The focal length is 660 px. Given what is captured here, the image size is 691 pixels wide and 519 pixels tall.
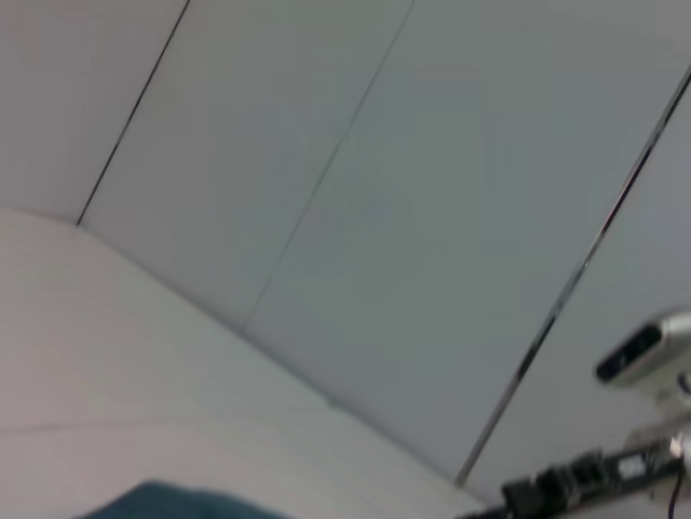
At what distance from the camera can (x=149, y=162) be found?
3.583ft

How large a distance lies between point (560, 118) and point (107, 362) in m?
0.588

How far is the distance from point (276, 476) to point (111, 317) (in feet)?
1.014

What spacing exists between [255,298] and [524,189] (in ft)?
1.344

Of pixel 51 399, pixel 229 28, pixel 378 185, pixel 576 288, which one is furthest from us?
pixel 229 28

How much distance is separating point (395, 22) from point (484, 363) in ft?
1.588

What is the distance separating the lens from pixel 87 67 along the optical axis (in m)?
1.022

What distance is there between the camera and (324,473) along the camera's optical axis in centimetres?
64.2

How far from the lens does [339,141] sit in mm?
938

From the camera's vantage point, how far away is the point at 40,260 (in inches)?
33.43

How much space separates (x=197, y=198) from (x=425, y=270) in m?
0.401

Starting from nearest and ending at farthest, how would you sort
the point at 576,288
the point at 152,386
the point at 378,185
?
the point at 152,386 → the point at 576,288 → the point at 378,185

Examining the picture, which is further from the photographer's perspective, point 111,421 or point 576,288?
point 576,288

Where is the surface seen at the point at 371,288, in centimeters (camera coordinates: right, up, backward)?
(4.5, -3.3, -88.6)

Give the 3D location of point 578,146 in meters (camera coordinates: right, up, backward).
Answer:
(0.286, 0.140, -0.793)

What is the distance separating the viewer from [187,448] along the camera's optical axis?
0.549 metres

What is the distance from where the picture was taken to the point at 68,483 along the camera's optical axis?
421 mm

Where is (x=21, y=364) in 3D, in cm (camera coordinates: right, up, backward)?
(-26.1, -8.3, -54.6)

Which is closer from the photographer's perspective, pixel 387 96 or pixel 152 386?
pixel 152 386

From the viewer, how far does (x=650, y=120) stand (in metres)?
0.763

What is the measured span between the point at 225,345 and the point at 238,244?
0.174m

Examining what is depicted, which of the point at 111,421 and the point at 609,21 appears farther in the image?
the point at 609,21

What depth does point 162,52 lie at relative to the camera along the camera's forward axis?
3.627 feet
